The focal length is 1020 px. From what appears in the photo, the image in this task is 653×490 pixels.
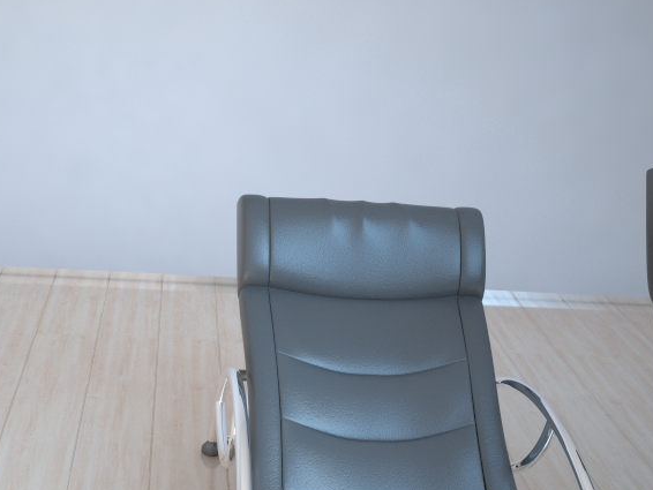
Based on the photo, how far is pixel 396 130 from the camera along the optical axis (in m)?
4.77

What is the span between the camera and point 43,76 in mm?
4475

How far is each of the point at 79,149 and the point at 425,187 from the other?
1.62m

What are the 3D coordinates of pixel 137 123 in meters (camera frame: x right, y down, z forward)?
(-0.86, -0.55, 4.60)

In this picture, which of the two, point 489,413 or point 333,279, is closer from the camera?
point 489,413

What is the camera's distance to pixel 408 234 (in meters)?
3.02

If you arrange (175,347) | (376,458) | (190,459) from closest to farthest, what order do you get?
(376,458), (190,459), (175,347)

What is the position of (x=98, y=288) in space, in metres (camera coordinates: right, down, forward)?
(-1.05, 0.20, 4.70)

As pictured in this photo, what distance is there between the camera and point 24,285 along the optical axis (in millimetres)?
4651

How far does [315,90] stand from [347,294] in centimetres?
188

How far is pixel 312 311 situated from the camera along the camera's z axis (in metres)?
2.92

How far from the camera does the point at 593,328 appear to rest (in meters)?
4.87

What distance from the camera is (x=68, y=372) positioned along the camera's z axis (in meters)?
3.88

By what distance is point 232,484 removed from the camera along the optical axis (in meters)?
3.28

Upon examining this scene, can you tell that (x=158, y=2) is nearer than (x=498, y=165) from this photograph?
Yes

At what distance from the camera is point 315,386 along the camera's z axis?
274 centimetres

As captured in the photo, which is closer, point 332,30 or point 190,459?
point 190,459

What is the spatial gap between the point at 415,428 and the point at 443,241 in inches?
23.1

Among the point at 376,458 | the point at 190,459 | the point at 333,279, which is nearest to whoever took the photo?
the point at 376,458

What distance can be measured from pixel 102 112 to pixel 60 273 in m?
0.80

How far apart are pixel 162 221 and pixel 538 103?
185 cm

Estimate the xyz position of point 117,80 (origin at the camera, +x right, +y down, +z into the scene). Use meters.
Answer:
(-0.94, -0.74, 4.52)

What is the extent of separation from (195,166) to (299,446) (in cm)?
232
